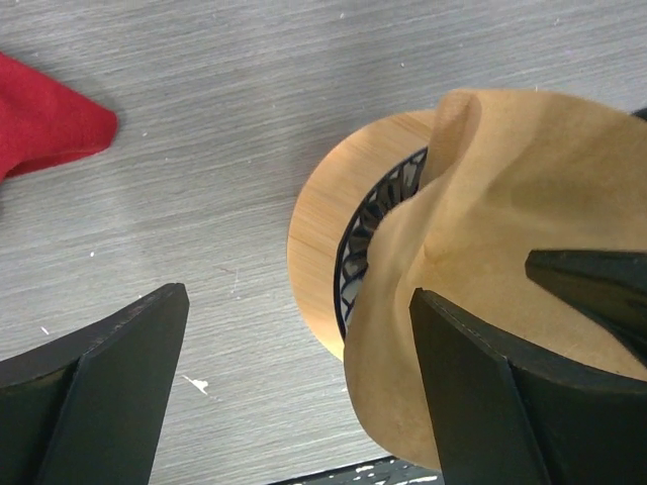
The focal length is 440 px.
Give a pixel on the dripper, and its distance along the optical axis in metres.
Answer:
(319,232), 0.183 metres

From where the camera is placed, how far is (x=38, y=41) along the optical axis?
280 millimetres

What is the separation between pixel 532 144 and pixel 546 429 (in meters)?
0.08

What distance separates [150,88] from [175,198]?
0.252 ft

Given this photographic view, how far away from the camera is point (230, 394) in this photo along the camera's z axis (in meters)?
0.34

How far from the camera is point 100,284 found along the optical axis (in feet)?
1.02

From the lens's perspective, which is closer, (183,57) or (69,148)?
(69,148)

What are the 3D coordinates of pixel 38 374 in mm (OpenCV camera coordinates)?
(-48, 22, 70)

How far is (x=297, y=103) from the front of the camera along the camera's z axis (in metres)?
0.31

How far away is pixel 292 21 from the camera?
0.982ft

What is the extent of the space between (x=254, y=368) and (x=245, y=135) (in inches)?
6.93

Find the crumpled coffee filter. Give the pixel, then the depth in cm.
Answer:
(562, 182), 12.7 cm

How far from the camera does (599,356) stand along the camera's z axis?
143 mm

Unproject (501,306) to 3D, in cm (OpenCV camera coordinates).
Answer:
(6.0, 2.2, 14.9)

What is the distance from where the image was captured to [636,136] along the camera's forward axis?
0.378 feet

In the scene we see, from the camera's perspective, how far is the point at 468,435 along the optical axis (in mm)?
100

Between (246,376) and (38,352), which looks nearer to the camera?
(38,352)

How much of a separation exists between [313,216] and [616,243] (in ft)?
0.34
